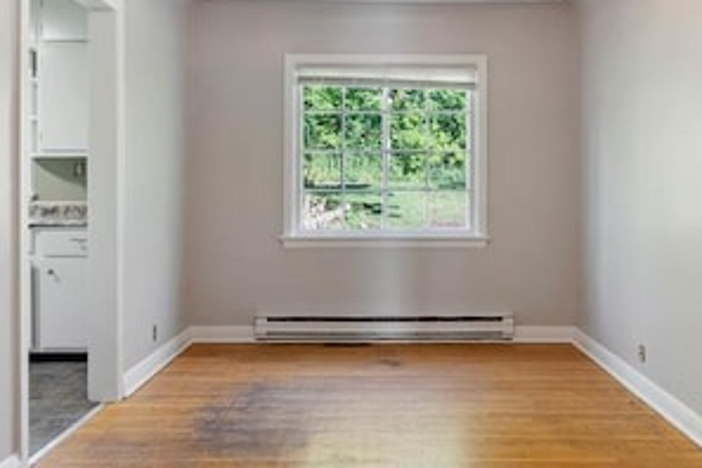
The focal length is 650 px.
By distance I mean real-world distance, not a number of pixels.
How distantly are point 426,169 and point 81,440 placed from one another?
3.07m

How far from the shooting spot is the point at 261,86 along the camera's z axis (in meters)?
5.02

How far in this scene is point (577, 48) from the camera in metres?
4.80

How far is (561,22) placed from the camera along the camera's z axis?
16.0 ft

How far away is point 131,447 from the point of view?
10.0ft

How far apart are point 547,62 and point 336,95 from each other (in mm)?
1655

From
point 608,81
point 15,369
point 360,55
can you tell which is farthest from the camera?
point 360,55

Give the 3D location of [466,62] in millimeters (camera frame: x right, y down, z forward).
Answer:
(907, -1325, 4922)

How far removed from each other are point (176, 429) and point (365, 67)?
297 cm

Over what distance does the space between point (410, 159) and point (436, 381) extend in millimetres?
1885

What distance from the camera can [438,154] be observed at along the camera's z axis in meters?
5.11

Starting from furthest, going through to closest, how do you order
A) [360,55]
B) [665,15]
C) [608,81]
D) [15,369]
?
[360,55] > [608,81] > [665,15] > [15,369]

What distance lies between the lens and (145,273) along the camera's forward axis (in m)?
4.16

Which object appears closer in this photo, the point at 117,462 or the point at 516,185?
the point at 117,462

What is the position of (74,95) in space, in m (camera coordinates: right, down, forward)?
(-1.95, -0.99, 4.78)

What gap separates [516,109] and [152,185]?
8.89 ft

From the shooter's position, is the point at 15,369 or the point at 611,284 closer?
the point at 15,369

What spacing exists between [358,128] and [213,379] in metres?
2.19

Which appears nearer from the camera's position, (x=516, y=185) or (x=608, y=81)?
(x=608, y=81)

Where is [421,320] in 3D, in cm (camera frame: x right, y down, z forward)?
(56, 66, 502)

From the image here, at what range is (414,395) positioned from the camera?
370 centimetres

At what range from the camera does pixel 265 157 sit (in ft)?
16.6

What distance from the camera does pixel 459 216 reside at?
5.12 m
